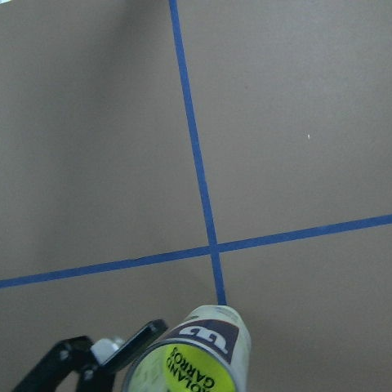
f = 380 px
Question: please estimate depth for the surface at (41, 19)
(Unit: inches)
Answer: 20.9 in

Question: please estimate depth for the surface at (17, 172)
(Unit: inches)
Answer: 19.8 in

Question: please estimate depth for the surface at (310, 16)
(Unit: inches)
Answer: 18.4 in

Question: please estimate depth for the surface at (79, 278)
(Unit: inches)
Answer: 18.4 in

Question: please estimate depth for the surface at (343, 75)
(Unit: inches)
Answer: 17.7 in

